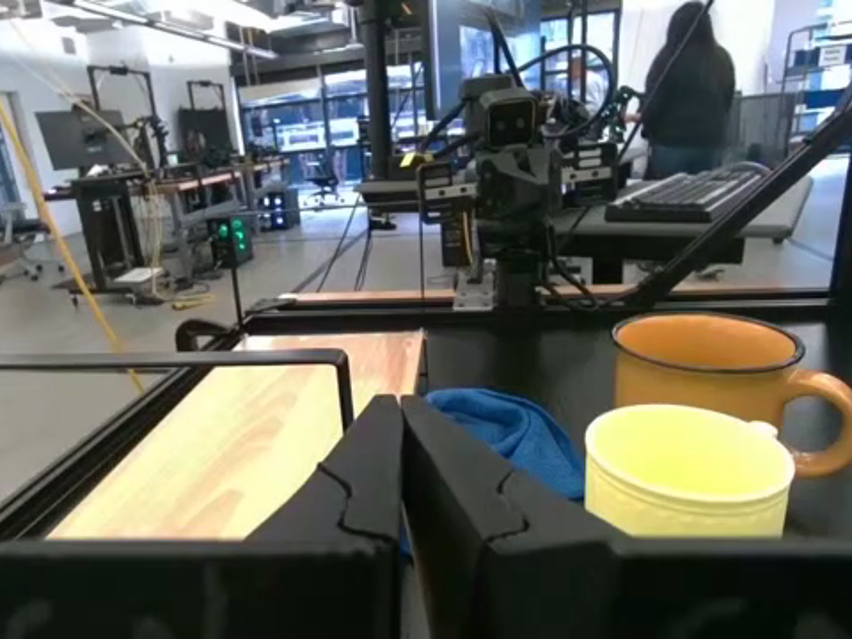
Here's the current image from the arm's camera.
Operator: how about the yellow mug located at (691, 467), up or down from the gripper's centerline in the gripper cam?
A. down
B. up
Robot: A
Operator: What's the camera's distance to the yellow mug located at (691, 467)?
A. 147 mm
B. 73 mm
C. 299 mm
D. 36 mm
Robot: C
Operator: Measure the sideways offset of the yellow mug located at (691, 467) from the jaws.
A. left by 170 mm
B. right by 170 mm
Robot: B
Operator: What is the projected distance from the fingertips to the blue cloth located at (503, 418) along the approach direction?
A. 161 mm
B. 306 mm
C. 580 mm
D. 85 mm
Robot: B
